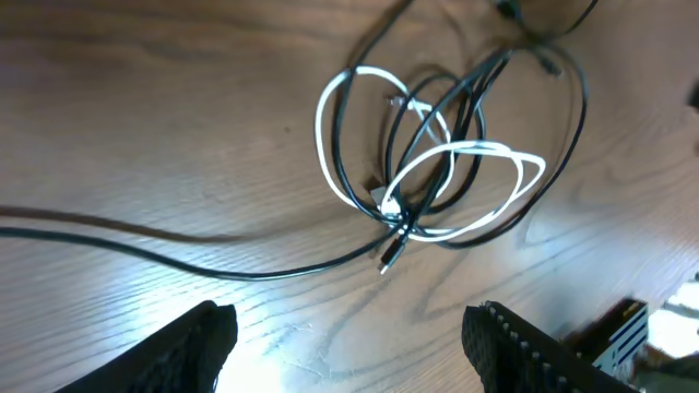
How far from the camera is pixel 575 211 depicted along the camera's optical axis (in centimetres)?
41.0

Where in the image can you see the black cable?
(232, 275)

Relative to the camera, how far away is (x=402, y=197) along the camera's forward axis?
281mm

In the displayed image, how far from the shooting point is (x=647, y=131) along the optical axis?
0.477m

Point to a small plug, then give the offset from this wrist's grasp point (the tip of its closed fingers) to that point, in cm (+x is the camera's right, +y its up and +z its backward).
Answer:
(388,260), offset (2.9, -1.5, -17.9)

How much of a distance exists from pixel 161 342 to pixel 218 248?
0.153 meters

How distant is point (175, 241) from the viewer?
20.4cm

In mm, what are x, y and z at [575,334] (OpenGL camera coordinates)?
(280, -173, -442)

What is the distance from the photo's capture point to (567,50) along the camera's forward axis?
36.9 centimetres

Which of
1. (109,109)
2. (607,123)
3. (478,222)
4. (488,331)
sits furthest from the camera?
(607,123)

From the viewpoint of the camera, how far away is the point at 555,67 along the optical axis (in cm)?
36.2

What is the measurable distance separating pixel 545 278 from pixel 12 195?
0.451m

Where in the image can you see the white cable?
[319, 135]

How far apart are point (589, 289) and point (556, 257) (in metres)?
0.095

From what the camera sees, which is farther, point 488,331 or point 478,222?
point 478,222

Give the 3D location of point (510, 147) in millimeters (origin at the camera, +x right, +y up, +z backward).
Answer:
(152, 48, -340)

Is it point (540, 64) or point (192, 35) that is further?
point (540, 64)

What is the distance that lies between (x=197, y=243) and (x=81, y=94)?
0.096 m

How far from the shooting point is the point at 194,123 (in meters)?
0.202

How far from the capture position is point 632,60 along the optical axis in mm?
437
